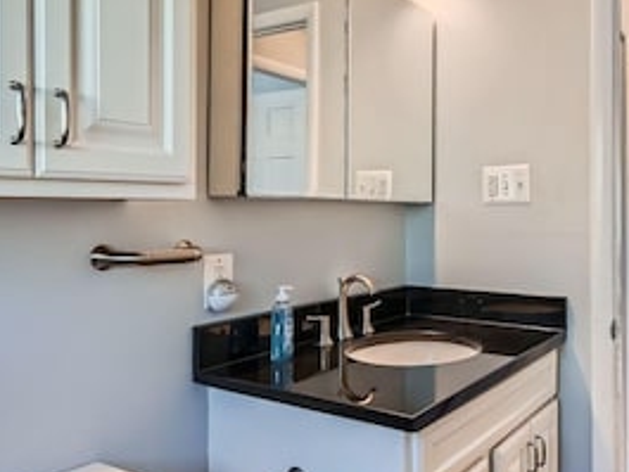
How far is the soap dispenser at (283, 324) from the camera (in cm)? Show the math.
Edges: (282, 285), (282, 363)
Real size ≈ 19.9 cm
Apparent size = 363 − 285 = 78 px
Focal length ≈ 620 px
Distance from the camera = focal length × real size / apparent size = 620 × 19.9 / 78 = 158.2 cm
